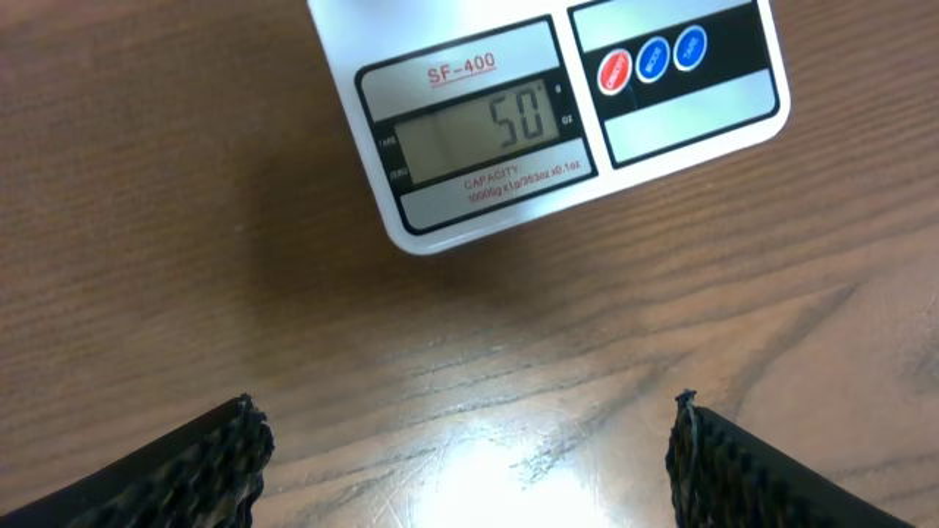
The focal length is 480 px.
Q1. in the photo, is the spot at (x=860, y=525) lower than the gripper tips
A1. yes

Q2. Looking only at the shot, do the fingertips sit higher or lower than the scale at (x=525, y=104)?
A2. lower

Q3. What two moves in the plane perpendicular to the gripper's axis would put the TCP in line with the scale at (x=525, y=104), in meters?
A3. 0.018 meters to the right; 0.051 meters up

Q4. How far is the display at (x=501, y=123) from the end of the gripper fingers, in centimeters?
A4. 9.9 centimeters

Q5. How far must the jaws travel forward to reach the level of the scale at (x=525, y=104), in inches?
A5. 3.6 inches

